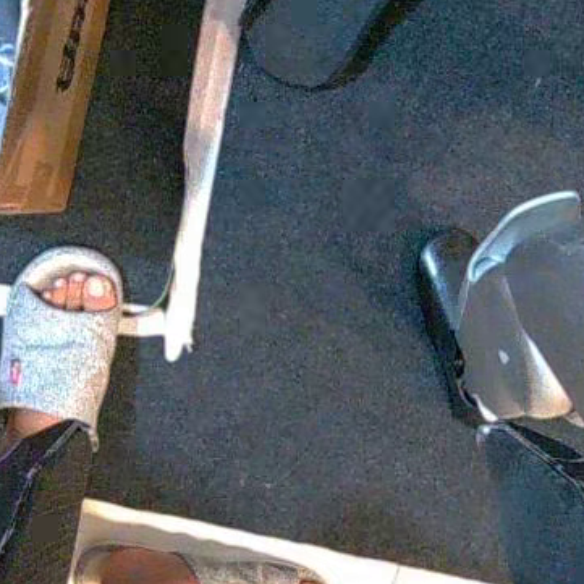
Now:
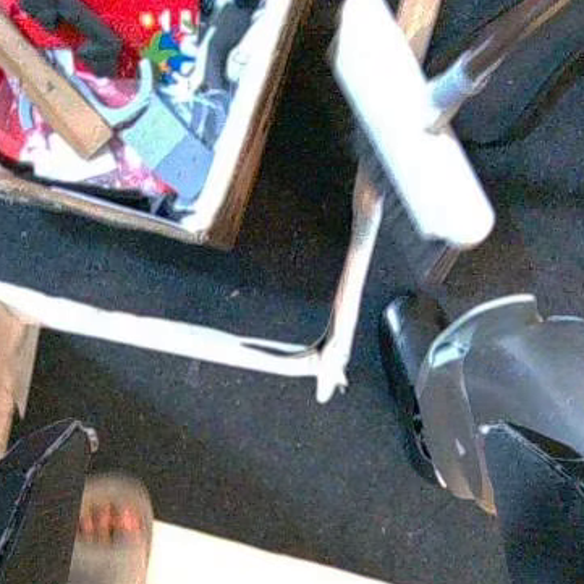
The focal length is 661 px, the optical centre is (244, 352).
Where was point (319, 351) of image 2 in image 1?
[164, 310]
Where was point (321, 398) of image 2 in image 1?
[169, 357]
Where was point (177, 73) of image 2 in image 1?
out of view
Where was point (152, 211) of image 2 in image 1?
out of view
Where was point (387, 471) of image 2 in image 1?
[241, 426]
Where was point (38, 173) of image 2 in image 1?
out of view
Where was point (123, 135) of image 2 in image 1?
out of view
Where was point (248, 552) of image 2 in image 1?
[114, 510]
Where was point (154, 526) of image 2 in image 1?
hidden
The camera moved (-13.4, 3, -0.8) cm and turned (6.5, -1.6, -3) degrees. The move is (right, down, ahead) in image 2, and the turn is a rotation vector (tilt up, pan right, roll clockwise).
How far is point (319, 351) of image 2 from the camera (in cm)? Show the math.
Match in image 1: (164, 310)
Lens distortion: small
Corrected for the turn = (164, 310) rotated by (-6.5, 1.6, 3) degrees = (183, 381)
Shift in x = 183 - 319 = -136 px
Pixels from centre = 183 - 244 = -61 px
Depth = (focal length × move right - pixels from centre × move ahead) / shift = (661 × (-13.4) - (-61) × (-0.8)) / (-136) = (-8857.4 - 48.8) / (-136) = -8906.2 / (-136) = 65.5 cm
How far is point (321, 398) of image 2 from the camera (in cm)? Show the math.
Match in image 1: (169, 357)
Lens distortion: small
Corrected for the turn = (169, 357) rotated by (-6.5, 1.6, 3) degrees = (185, 429)
Shift in x = 185 - 321 = -136 px
Pixels from centre = 185 - 244 = -59 px
Depth = (focal length × move right - pixels from centre × move ahead) / shift = (661 × (-13.4) - (-59) × (-0.8)) / (-136) = (-8857.4 - 47.2) / (-136) = -8904.6 / (-136) = 65.5 cm
